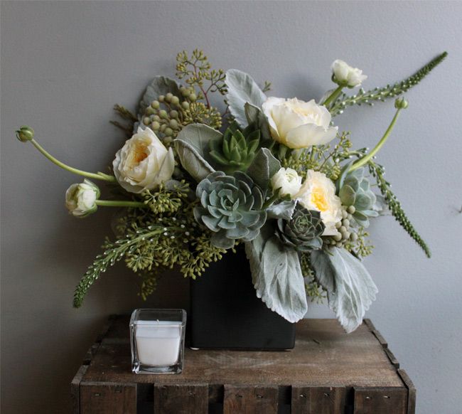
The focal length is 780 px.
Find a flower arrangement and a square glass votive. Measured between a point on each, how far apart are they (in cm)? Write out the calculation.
Flower arrangement: pixel (247, 188), depth ≈ 86.3 cm
Square glass votive: pixel (158, 341), depth ≈ 89.0 cm
Gap across the image ≈ 20.1 cm
Depth gap = 89.0 - 86.3 = 2.7 cm
Total distance = sqrt(gap across the image^2 + depth gap^2) = sqrt(20.1^2 + 2.7^2) = 20.3 cm
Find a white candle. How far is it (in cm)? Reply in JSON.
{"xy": [158, 342], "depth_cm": 89.0}
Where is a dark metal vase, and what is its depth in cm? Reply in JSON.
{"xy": [234, 310], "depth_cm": 94.7}
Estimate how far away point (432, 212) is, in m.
1.073
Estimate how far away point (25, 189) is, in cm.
105.0
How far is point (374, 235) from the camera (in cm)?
107.0
